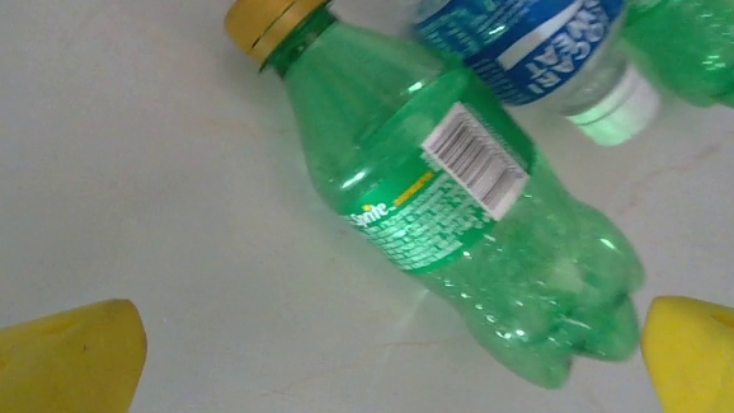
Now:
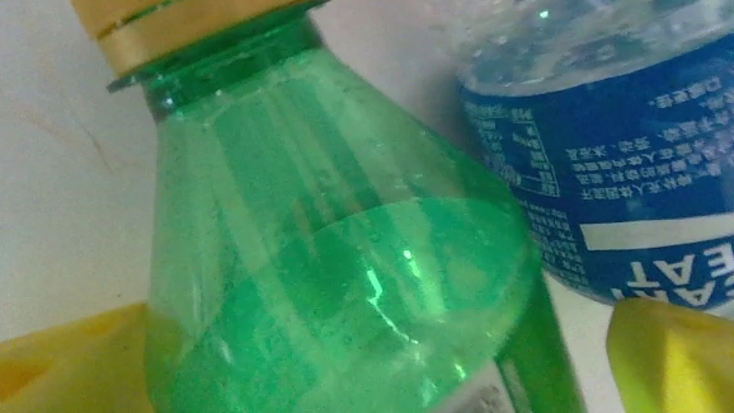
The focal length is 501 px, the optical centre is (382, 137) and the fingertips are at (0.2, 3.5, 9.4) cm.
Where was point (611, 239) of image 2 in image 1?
[512, 58]
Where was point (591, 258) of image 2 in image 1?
[510, 75]
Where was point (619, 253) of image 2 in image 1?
[519, 63]
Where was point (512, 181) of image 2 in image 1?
[460, 58]
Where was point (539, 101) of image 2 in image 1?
[447, 8]
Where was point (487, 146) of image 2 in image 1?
[439, 47]
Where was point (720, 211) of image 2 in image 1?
[550, 17]
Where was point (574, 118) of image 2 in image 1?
[465, 7]
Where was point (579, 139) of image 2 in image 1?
[471, 15]
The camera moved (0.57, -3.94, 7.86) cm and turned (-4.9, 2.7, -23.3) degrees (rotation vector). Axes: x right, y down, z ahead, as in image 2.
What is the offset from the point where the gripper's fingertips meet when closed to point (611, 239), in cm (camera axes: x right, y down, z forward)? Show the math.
In image 1: (512, 58)
Lens distortion: small
Without the rotation = (512, 58) rotated by (4.9, -2.7, 23.3) degrees = (518, 69)
Parallax in y = 69 - 239 = -170 px
Pixels from centre = 69 - 137 = -68 px
Depth = (focal length * move down - pixels from centre * move ahead) / parallax = (501 * (-3.94) - (-68) * 7.86) / (-170) = (-1973.94 - (-534.48)) / (-170) = -1439.46 / (-170) = 8.5 cm
Right of the camera = (x - centre x) * depth / focal length = (611 - 382) * 8.5 / 501 = 3.9 cm
Down from the camera = (y - centre y) * depth / focal length = (239 - 137) * 8.5 / 501 = 1.7 cm
Offset = (right, down, depth) - fingertips = (3.9, 1.7, 8.5) - (0.2, 3.5, 9.4) = (3.7, -1.8, -0.9) cm
Between the fingers? no
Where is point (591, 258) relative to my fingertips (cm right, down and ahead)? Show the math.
In image 1: (510, 75)
Lens distortion: small
Without the rotation = (510, 75) rotated by (4.9, -2.7, 23.3) degrees = (509, 84)
Parallax in y = 84 - 258 = -174 px
Pixels from centre = 84 - 137 = -53 px
Depth = (focal length * move down - pixels from centre * move ahead) / parallax = (501 * (-3.94) - (-53) * 7.86) / (-174) = (-1973.94 - (-416.58)) / (-174) = -1557.36 / (-174) = 9.0 cm
Right of the camera = (x - centre x) * depth / focal length = (591 - 382) * 9.0 / 501 = 3.8 cm
Down from the camera = (y - centre y) * depth / focal length = (258 - 137) * 9.0 / 501 = 2.2 cm
Offset = (right, down, depth) - fingertips = (3.8, 2.2, 9.0) - (0.2, 3.5, 9.4) = (3.6, -1.3, -0.4) cm
Between the fingers? maybe
